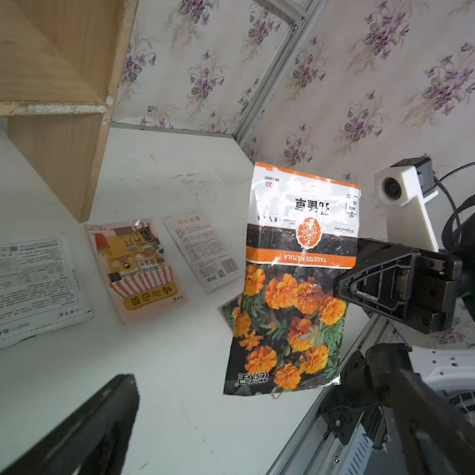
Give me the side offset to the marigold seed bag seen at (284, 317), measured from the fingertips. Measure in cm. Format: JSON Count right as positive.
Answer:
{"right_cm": 1.6}
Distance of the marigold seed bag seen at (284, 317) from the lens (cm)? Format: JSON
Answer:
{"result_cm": 22.1}
